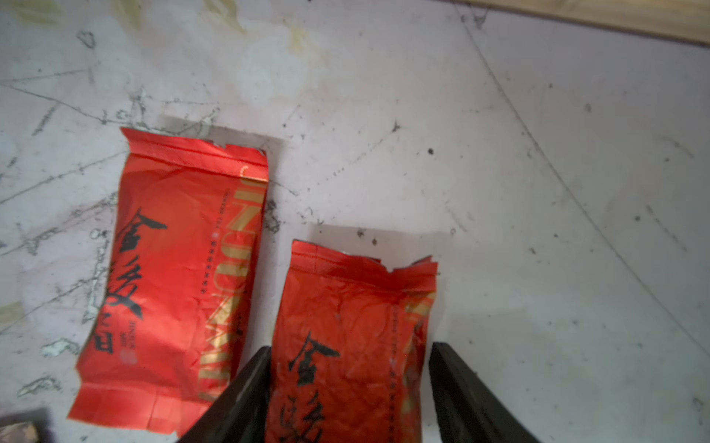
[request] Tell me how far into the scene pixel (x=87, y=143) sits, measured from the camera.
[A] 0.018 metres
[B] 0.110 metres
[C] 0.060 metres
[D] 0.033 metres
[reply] B
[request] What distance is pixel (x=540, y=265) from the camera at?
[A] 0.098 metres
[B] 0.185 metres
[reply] A
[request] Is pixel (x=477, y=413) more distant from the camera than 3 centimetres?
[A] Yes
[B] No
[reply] A
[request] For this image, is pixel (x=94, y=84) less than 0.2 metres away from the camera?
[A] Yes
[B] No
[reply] A
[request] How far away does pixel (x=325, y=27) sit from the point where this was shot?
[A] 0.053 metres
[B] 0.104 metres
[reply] B
